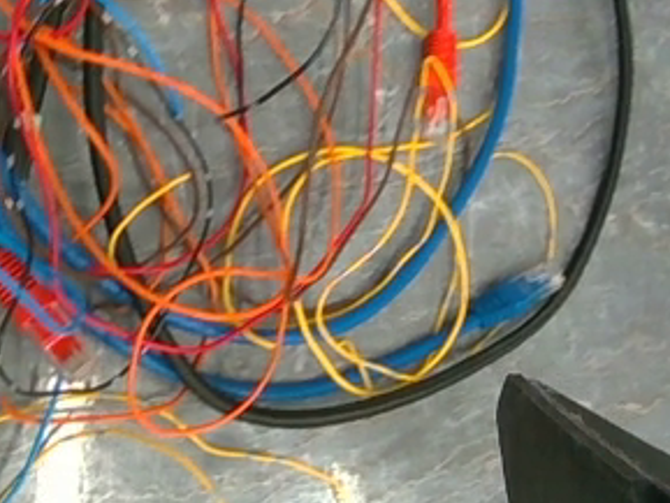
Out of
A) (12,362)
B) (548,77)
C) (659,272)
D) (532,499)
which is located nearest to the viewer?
(532,499)

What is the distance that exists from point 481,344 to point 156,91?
6.63 inches

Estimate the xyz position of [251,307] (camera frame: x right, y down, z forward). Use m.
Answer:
(-0.030, 0.020, 0.321)

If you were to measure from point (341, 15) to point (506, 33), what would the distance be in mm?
80

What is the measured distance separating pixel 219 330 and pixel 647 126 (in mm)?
244

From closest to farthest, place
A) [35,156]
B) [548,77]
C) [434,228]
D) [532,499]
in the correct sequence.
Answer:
[532,499], [35,156], [434,228], [548,77]

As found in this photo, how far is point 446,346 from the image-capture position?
358 millimetres

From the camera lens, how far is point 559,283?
38.8cm

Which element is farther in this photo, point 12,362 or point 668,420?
point 668,420

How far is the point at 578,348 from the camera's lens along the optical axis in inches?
16.21

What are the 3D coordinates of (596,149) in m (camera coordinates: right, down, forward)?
(0.116, -0.045, 0.423)

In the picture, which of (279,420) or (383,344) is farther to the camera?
(383,344)

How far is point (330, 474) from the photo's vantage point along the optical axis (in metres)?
0.339

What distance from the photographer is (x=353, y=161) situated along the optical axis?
0.348 m

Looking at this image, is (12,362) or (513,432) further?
(12,362)

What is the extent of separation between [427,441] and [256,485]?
0.078 meters

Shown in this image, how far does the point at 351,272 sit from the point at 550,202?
10.9 centimetres

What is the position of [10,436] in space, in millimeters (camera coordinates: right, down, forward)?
(-102, 58, 274)

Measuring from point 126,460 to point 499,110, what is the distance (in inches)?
8.05

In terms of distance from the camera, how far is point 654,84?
0.446 metres

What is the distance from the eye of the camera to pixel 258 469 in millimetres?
322

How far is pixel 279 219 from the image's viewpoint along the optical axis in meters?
0.328

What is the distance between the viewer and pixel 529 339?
1.301 ft
